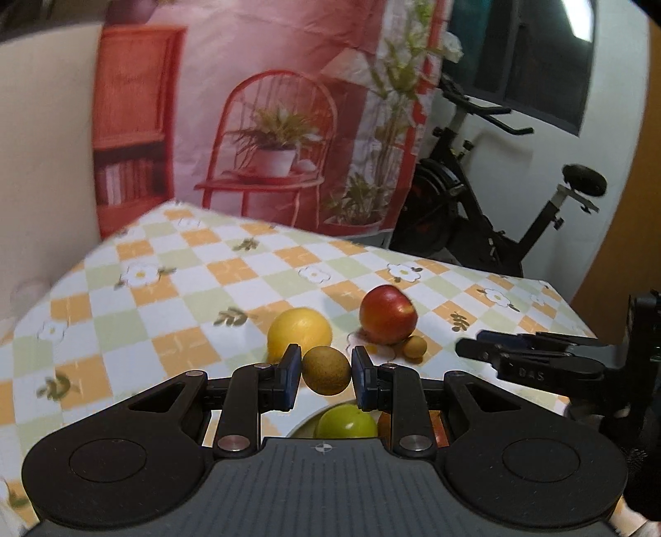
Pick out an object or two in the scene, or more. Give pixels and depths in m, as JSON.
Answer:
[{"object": "white bowl", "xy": [300, 426], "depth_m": 0.201}, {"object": "red apple", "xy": [387, 315], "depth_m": 0.299}, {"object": "checked tablecloth", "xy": [174, 298], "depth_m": 0.326}, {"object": "exercise bike", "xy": [471, 199], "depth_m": 1.219}, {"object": "yellow lemon", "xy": [300, 333], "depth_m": 0.258}, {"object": "green apple", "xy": [345, 421], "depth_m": 0.192}]

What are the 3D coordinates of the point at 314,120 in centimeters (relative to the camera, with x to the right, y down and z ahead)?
(-3.1, -49.5, 87.5)

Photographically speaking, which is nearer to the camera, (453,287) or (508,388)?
(508,388)

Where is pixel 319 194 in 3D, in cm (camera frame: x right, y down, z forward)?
(-1.5, -29.8, 106.0)

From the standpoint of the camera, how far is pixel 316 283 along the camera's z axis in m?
0.414

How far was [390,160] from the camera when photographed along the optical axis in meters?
1.180

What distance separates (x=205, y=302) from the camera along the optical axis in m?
0.333

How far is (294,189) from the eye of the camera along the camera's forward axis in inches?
38.57

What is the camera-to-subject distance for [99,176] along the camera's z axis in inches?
22.21

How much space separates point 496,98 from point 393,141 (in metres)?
0.790

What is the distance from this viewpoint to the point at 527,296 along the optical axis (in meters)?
0.510

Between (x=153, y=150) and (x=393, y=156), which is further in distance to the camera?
(x=393, y=156)

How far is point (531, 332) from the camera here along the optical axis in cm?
40.5

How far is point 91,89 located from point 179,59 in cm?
22.4

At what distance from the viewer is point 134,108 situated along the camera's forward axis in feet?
1.752

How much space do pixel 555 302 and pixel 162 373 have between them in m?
0.692

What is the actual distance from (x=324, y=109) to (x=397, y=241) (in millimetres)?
846

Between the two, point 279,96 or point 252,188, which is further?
point 252,188
